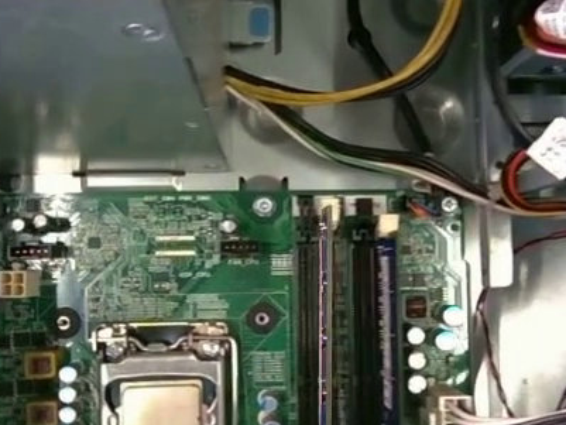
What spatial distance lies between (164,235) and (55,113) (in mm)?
84

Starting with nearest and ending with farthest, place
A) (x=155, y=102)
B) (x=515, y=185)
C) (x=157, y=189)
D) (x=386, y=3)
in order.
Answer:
(x=155, y=102) → (x=515, y=185) → (x=157, y=189) → (x=386, y=3)

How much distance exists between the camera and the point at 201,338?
21.0 centimetres

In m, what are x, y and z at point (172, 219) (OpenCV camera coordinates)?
(-0.042, 0.003, 0.216)

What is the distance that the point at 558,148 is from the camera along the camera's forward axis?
152 millimetres

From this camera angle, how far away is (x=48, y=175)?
224 mm

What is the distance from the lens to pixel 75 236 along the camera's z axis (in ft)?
0.70

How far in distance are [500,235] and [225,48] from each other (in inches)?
5.15

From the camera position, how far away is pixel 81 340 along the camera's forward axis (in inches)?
8.26

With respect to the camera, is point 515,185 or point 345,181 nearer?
point 515,185

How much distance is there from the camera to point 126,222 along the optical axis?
21.6 centimetres

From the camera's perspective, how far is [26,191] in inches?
8.77

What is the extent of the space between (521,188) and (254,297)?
106 millimetres

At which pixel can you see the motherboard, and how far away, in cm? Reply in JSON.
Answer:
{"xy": [198, 266], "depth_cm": 21.4}

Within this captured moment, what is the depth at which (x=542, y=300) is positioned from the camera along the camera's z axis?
0.768 feet

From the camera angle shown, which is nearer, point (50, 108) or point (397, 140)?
point (50, 108)

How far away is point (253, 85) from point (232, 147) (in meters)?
0.03

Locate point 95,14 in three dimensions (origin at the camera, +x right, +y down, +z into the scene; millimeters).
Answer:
(-28, -29, 85)
